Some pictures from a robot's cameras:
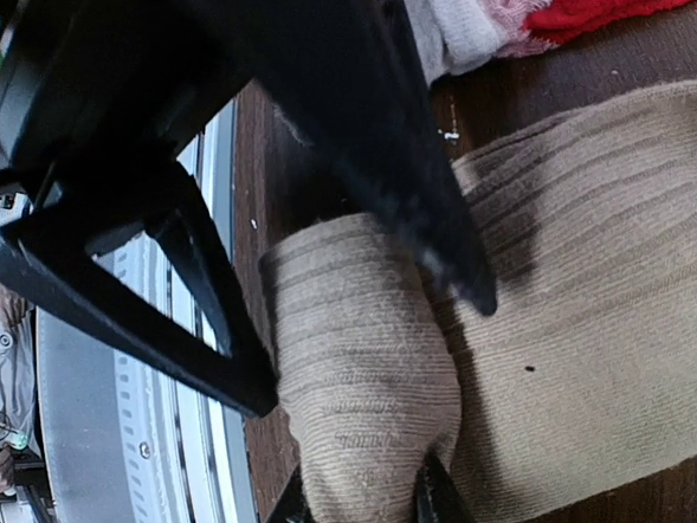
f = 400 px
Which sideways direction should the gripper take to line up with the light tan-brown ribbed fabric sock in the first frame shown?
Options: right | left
right
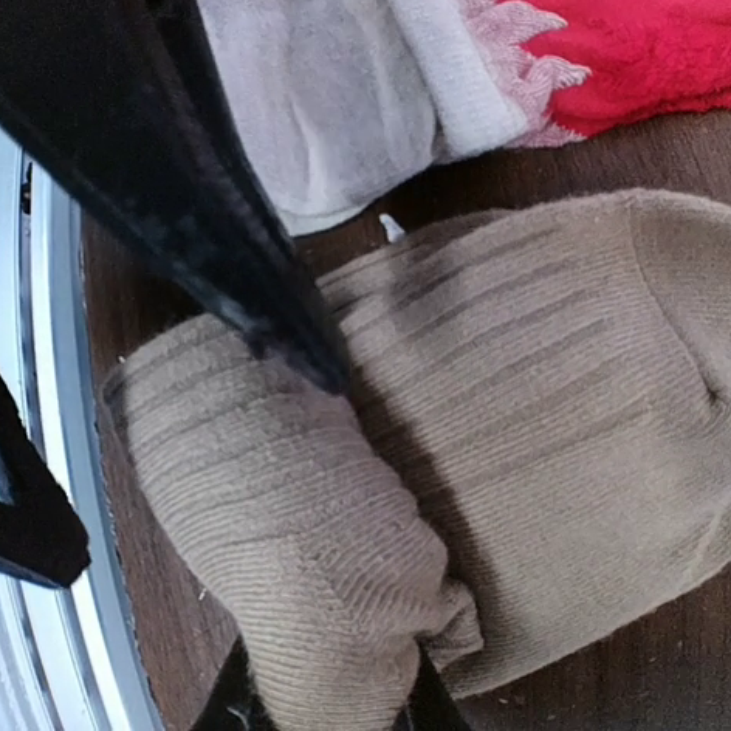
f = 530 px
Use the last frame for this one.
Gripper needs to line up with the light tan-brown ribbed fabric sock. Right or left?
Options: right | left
right
